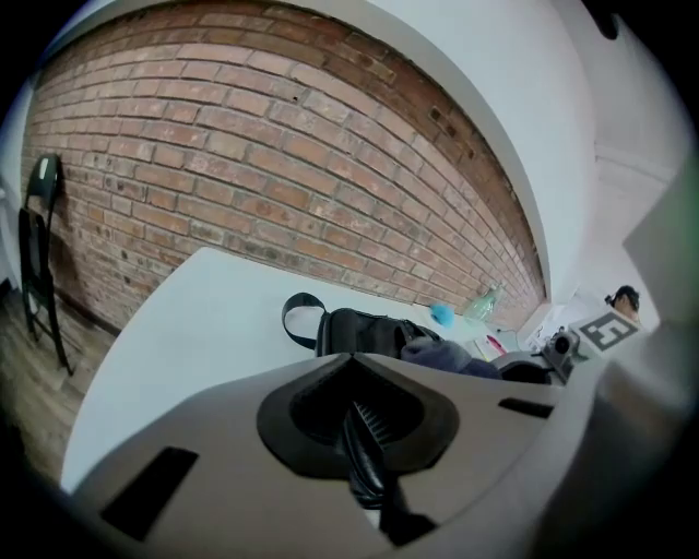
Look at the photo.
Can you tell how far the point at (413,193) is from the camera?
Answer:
around 45.6 cm
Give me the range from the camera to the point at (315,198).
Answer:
around 40.4 cm
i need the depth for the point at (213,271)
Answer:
around 33.1 cm
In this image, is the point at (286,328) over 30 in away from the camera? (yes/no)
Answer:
no
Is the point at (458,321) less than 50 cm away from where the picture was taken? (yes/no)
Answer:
no
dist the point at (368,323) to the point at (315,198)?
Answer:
around 34.0 cm
